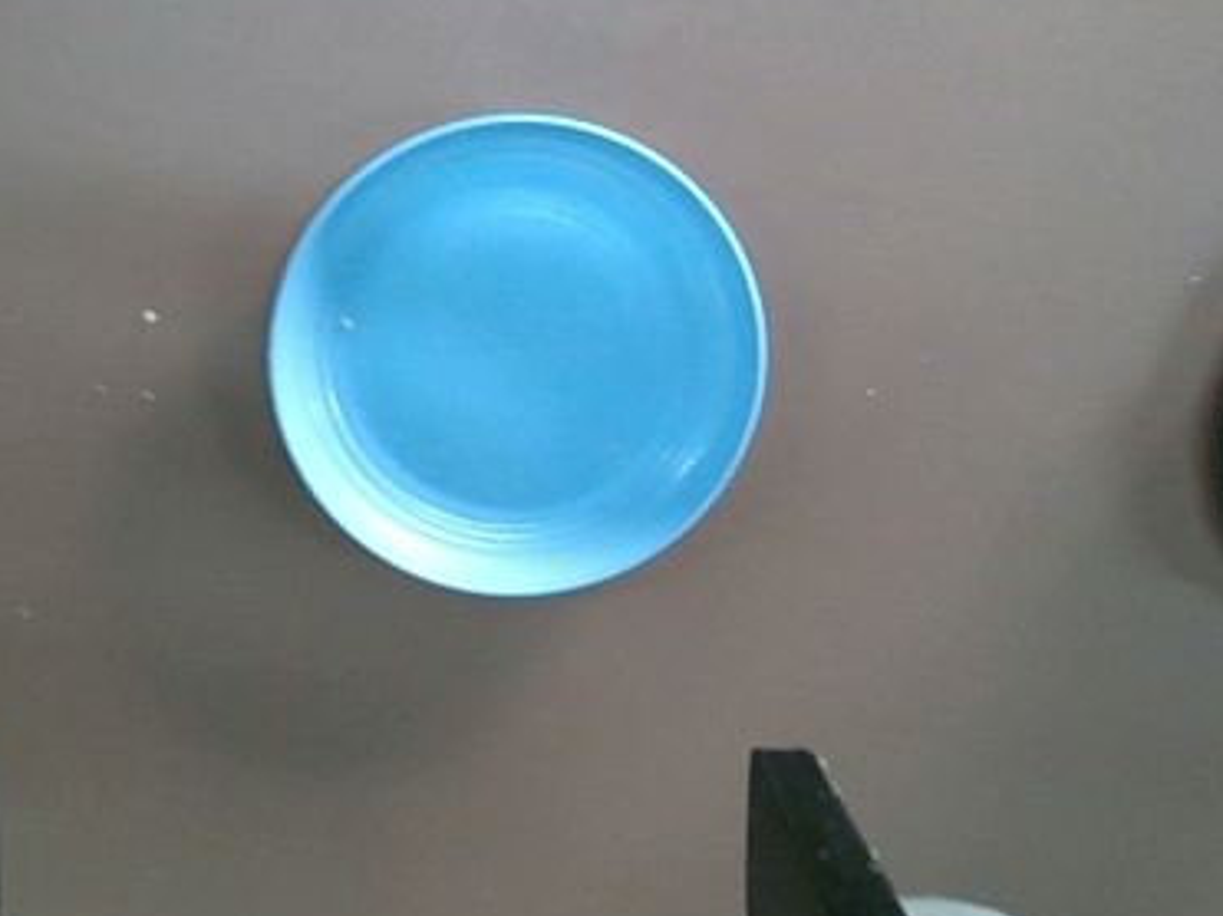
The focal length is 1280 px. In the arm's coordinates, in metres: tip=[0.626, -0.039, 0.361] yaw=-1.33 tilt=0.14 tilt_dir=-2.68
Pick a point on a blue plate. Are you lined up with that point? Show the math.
Blue plate: at (522, 321)
Where the gripper would land: (402, 249)
Error right in the picture ≈ 0.049 m
Error up in the picture ≈ -0.032 m
Picture right, in the arm's axes = (cos(yaw), sin(yaw)) = (cos(-1.33), sin(-1.33)) = (0.238, -0.971)
Picture up, in the arm's axes = (-sin(yaw), cos(yaw)) = (0.971, 0.238)
Move = error right × picture right + error up × picture up = 0.049 × (0.238, -0.971) + (-0.032) × (0.971, 0.238) = (-0.019, -0.055) m
Target = tip + move = (0.626, -0.039) + (-0.019, -0.055) = (0.607, -0.094) m
Length of the move = √((-0.019)² + (-0.055)²) = 0.058 m
Lined up (within 0.02 m)? 0.058 ≥ 0.02, so no
